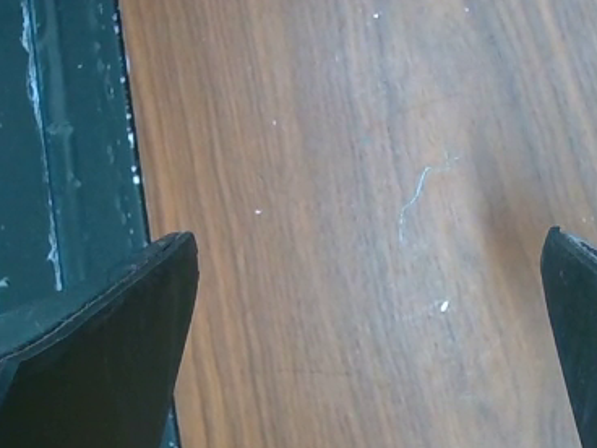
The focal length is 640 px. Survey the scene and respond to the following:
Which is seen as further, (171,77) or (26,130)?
(26,130)

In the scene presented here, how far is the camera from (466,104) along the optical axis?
0.303 metres

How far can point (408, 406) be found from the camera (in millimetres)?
318

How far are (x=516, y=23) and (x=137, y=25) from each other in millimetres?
221

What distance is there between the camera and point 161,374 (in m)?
0.131

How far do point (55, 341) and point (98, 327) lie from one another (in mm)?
12

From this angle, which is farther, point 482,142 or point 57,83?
point 57,83

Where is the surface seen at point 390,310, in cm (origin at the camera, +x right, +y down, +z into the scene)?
(4.6, 4.3, 32.1)

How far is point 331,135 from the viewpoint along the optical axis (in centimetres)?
33.2

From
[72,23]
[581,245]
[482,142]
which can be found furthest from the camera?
[72,23]

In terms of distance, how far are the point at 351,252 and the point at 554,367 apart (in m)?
0.112

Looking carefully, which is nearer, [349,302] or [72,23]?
[349,302]

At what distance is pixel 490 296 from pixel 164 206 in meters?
0.189

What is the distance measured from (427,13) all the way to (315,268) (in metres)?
0.143

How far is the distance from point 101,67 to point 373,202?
0.619 feet

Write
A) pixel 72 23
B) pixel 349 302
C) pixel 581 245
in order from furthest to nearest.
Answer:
pixel 72 23 → pixel 349 302 → pixel 581 245

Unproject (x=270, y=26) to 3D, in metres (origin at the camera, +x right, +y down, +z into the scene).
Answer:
(-0.015, -0.108, 0.346)

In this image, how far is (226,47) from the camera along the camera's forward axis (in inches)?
14.09

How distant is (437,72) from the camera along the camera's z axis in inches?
12.13

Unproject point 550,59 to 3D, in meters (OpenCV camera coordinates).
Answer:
(0.119, -0.078, 0.285)

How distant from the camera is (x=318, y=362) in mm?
337

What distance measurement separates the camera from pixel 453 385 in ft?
1.011

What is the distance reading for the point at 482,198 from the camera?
0.986 feet
